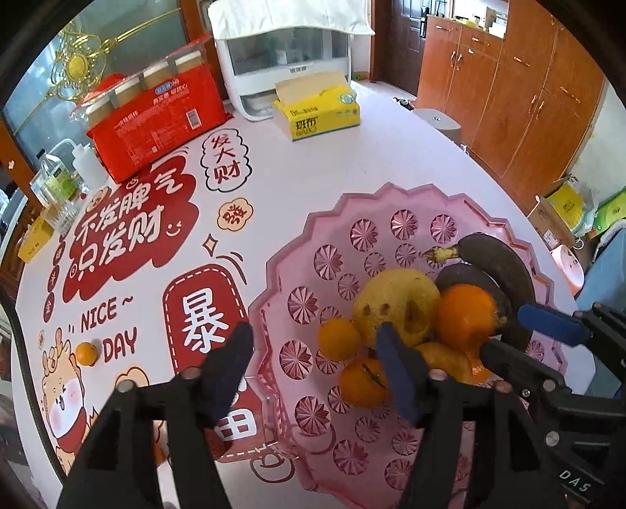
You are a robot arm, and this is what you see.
Query: Determine whether the point at (182, 388) or the blackened banana at (505, 266) is closer to the camera.
Result: the point at (182, 388)
Query: Determine whether the yellow tissue box at (320, 109) is located at a distance greater than 70 cm from the camera. Return a boolean.
Result: false
Query: Taking depth into account, what's the distance between the red package at (156, 117) and the blackened banana at (505, 266)?
Result: approximately 57.1 cm
Query: I'd like the distance from the camera to the yellow pear at (395, 301).
Result: approximately 15.8 cm
Query: does the camera sit more than 20 cm from the white appliance at (281, 59)
Return a boolean.
Result: true
